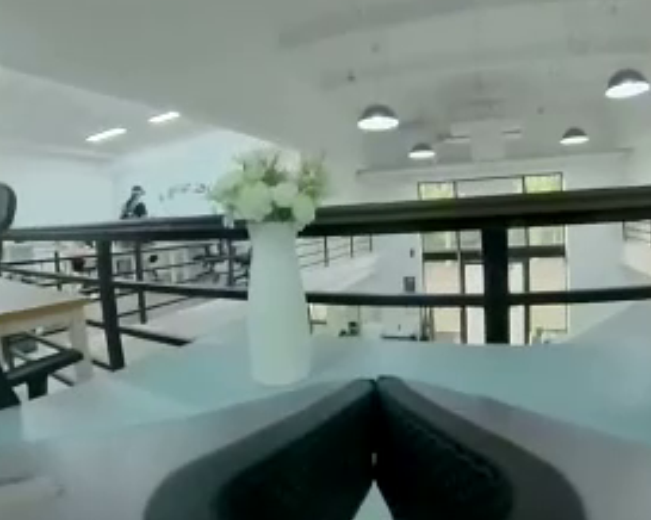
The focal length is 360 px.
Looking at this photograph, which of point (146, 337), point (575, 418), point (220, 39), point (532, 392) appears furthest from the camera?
point (220, 39)

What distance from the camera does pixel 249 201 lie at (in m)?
0.481

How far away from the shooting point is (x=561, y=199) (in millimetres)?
658

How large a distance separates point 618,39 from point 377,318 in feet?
21.115

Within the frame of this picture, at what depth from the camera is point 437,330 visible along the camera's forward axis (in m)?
7.629

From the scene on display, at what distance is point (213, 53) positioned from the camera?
371.7cm

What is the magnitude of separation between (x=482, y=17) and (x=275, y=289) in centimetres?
487.4

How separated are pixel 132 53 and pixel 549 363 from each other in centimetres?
387.1

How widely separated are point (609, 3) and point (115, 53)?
5594 millimetres

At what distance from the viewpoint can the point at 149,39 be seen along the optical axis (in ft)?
9.854

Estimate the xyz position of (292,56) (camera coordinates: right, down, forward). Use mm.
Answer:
(-572, -3020, 4888)

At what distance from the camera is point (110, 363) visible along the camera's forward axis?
1.422 m

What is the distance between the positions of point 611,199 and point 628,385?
0.433m

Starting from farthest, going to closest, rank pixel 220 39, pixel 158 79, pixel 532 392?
pixel 220 39 → pixel 158 79 → pixel 532 392

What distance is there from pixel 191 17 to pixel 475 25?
3550 millimetres

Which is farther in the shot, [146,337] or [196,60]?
[196,60]

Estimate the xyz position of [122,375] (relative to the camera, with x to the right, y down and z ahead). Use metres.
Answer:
(-0.342, 0.200, 0.582)

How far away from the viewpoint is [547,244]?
6.888 metres

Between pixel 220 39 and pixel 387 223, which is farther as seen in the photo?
pixel 220 39

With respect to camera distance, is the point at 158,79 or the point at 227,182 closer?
the point at 227,182

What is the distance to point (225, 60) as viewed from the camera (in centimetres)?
389.8

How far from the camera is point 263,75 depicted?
452.9 cm

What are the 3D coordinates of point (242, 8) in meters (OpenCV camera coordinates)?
(-1.128, -3.045, 3.804)
